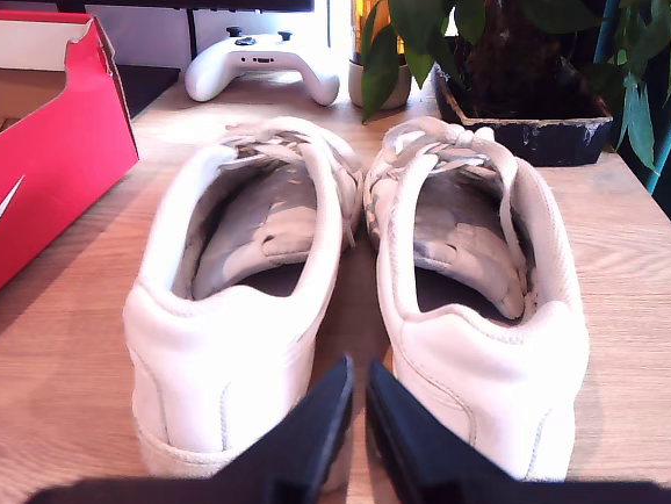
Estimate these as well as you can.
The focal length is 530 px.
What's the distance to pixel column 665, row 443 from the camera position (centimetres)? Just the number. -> 23.6
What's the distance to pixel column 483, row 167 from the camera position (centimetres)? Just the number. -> 25.9
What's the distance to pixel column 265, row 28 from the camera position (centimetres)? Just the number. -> 56.8
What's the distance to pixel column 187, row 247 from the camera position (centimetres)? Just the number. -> 25.9
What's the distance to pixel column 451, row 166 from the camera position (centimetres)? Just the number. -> 25.6
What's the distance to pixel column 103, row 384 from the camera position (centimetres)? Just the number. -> 26.7
